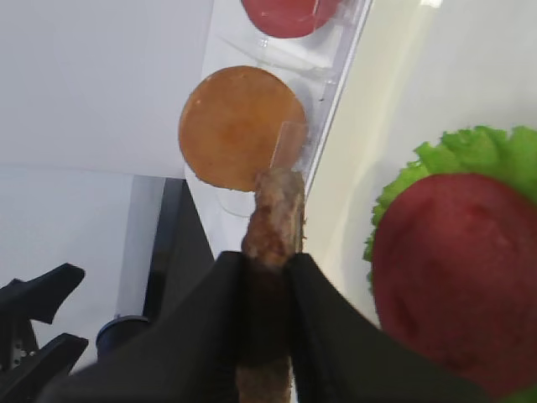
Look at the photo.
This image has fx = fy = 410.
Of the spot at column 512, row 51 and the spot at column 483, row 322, the spot at column 512, row 51 is lower.
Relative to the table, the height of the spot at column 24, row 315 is 0.189 m.
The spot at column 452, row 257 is 0.034 m above the table.
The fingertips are 0.105 m off the table.
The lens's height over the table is 0.160 m.
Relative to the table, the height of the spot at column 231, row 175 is 0.051 m.
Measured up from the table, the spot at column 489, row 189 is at 0.033 m.
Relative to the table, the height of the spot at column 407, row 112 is 0.000 m.
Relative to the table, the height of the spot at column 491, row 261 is 0.034 m.
